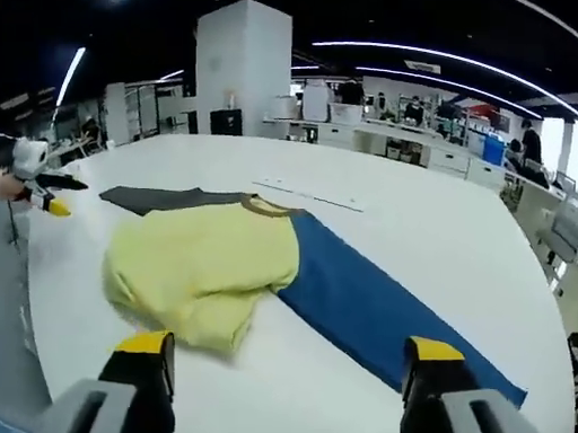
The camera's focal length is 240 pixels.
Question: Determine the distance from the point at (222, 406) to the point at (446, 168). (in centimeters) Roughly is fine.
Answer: ~234 centimeters

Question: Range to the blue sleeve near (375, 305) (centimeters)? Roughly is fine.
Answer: ~24 centimeters

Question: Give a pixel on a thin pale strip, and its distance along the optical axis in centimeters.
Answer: (307, 195), 53 centimeters

